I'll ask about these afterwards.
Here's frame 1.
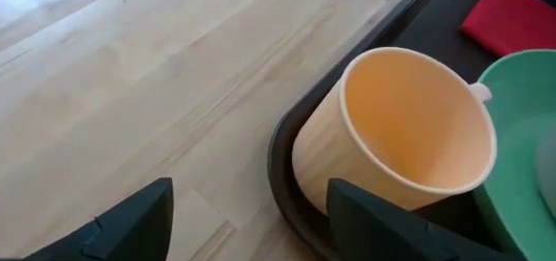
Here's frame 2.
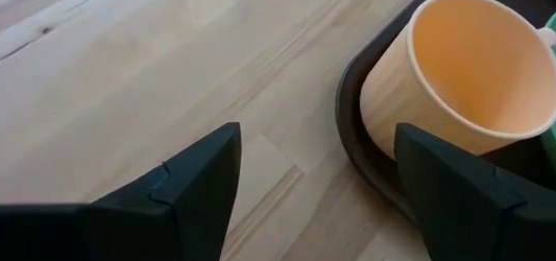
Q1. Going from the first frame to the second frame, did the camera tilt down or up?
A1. down

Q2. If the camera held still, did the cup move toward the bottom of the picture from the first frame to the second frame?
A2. no

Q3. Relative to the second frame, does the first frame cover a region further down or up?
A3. up

